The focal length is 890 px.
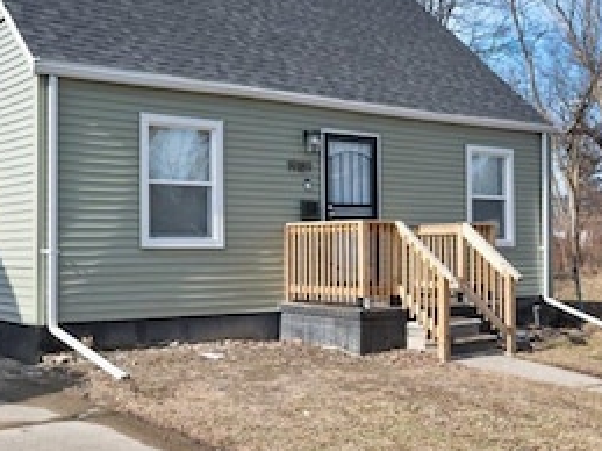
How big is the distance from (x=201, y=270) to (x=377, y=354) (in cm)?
237

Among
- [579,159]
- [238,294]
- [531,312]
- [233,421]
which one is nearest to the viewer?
[233,421]

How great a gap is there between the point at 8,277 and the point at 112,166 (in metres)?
1.72

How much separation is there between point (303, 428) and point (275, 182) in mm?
5307

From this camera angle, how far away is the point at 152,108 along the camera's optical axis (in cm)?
1021

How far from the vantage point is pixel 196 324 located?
34.2 ft

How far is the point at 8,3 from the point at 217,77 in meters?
2.45

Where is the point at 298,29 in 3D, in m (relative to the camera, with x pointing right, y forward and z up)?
(-0.03, 12.85, 2.87)

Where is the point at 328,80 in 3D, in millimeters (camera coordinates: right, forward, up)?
(379, 11876, 1960)

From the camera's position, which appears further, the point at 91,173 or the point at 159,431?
the point at 91,173

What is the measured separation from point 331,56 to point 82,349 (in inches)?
225

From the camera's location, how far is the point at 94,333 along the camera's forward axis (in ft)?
31.8

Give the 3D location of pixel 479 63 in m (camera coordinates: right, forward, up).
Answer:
(3.05, 14.93, 2.76)

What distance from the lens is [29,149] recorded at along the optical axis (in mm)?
9646

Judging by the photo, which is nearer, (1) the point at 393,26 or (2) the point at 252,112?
(2) the point at 252,112

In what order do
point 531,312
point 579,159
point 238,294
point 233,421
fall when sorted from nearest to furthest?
point 233,421, point 238,294, point 531,312, point 579,159

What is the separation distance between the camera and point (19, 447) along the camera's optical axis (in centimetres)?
600

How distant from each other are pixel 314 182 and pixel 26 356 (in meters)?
4.13

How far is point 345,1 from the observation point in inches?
574

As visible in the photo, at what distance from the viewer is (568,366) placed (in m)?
9.24

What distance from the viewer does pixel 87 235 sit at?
9.71m

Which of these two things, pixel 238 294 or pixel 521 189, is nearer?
pixel 238 294

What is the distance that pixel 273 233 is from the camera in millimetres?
11159
